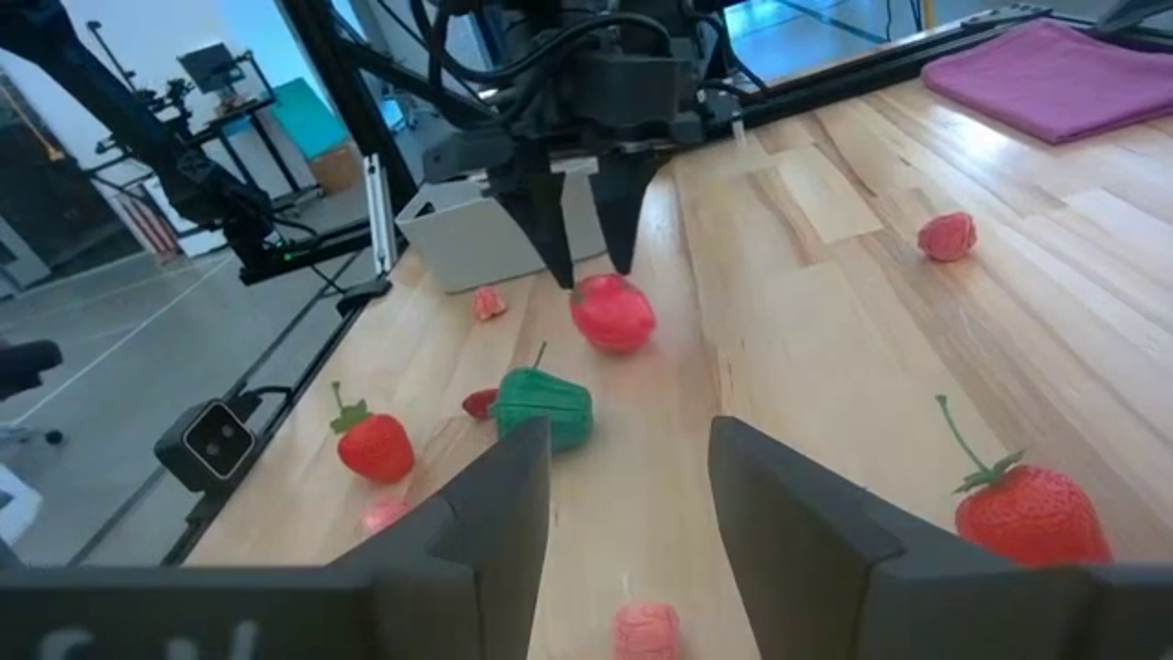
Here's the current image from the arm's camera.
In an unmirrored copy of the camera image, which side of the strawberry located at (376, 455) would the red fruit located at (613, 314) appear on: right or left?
Right.
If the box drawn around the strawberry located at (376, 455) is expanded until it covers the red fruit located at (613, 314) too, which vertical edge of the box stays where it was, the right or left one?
Left.
